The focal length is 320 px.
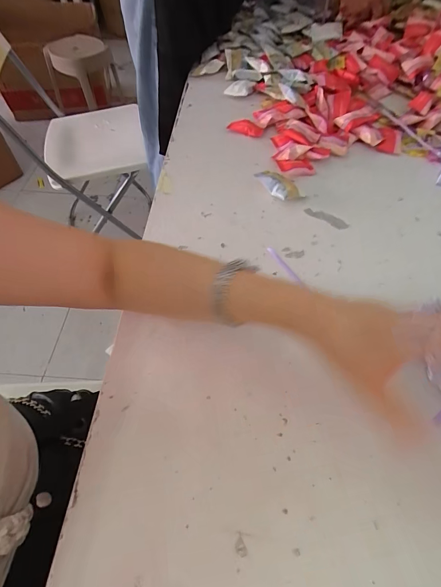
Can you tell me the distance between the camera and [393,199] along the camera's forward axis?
49.4cm

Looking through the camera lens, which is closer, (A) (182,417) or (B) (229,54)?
(A) (182,417)

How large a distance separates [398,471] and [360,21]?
0.908m

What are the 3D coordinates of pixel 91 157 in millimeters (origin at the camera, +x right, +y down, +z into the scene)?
(-480, -506, 1198)

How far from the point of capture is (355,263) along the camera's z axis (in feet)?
1.395

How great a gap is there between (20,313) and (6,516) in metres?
1.152

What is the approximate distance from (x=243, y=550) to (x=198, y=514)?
4.4cm

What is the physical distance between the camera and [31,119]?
5.553 feet

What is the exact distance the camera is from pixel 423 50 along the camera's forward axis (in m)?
0.656

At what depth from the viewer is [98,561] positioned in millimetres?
250

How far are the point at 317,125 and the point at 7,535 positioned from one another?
2.224 feet

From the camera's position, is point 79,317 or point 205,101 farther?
point 79,317

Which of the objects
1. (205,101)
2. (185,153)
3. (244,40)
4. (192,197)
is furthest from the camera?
(244,40)

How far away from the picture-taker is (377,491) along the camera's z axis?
0.281 metres

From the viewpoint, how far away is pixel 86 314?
4.112ft

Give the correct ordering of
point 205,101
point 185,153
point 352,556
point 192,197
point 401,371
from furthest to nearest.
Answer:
point 205,101 > point 185,153 > point 192,197 > point 401,371 > point 352,556

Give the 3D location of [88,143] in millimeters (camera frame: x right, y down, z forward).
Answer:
(-481, -545, 1173)

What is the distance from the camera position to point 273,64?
64.7cm

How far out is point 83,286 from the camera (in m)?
0.290

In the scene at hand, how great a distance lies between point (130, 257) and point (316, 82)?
53.8cm

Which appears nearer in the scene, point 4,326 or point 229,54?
point 229,54

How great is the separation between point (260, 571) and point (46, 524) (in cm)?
23.0

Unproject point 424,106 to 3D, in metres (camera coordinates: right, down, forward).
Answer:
(0.388, -0.358, 0.614)
